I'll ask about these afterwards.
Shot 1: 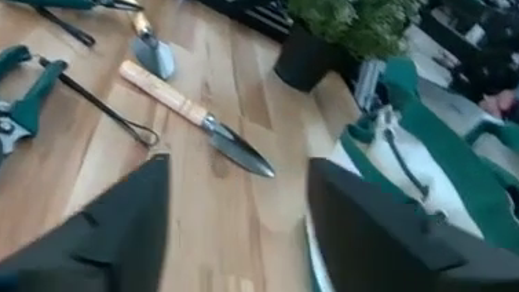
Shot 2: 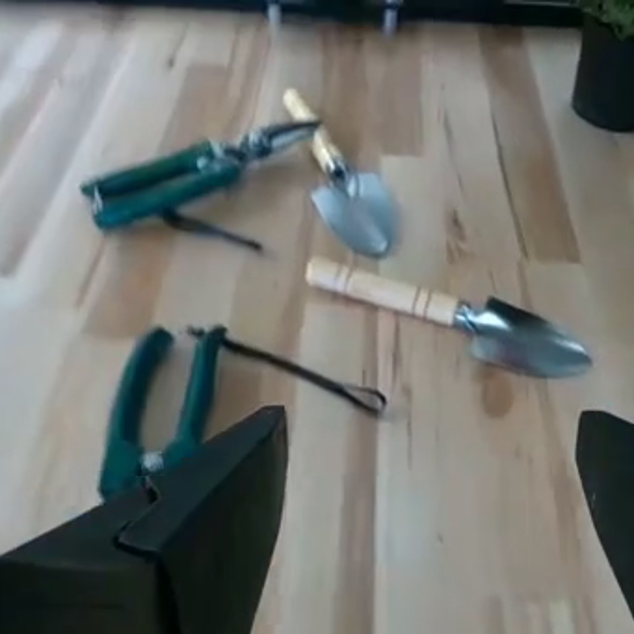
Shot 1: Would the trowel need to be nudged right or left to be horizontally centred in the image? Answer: Right.
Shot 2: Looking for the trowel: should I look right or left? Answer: Right.
